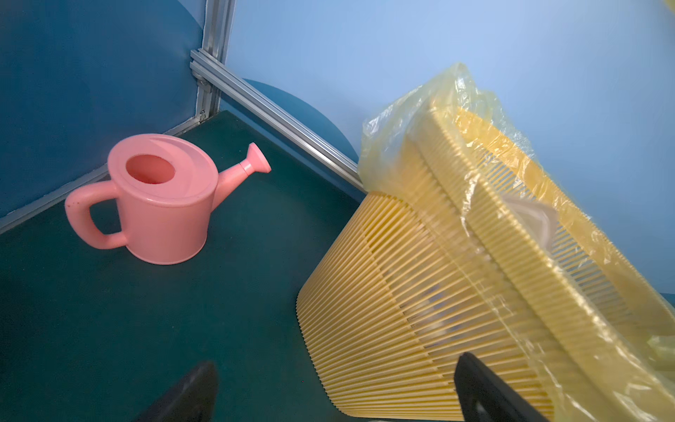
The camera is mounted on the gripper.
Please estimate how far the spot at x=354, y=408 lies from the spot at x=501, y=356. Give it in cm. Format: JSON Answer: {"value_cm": 20.5}
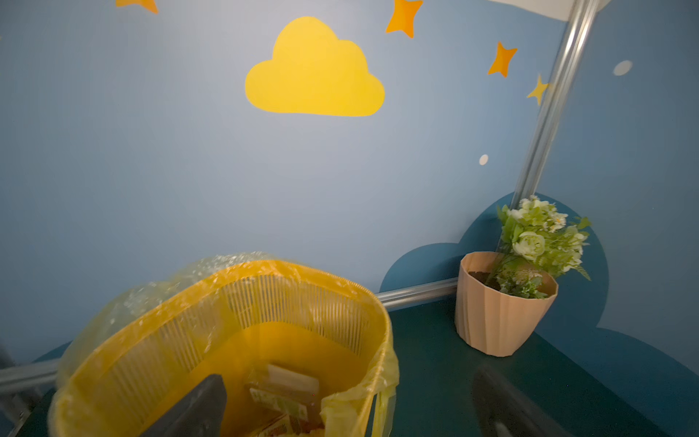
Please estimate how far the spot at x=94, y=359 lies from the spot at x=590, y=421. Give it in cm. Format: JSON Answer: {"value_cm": 77.3}
